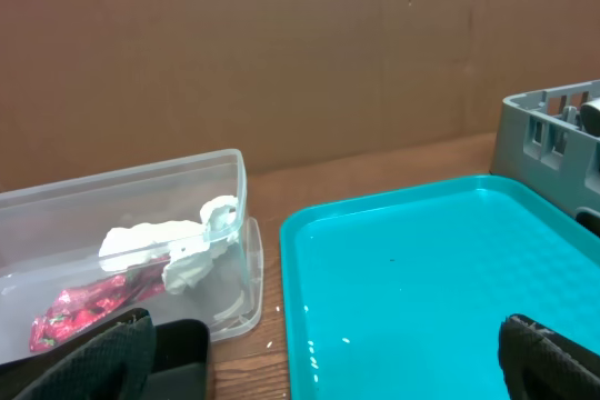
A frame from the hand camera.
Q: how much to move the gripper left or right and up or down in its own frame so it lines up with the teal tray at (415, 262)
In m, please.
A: 0.088 m right, 0.147 m down
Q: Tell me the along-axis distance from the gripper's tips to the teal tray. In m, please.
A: about 0.234 m
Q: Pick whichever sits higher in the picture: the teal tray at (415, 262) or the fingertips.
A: the teal tray at (415, 262)
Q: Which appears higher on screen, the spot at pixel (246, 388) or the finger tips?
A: the finger tips
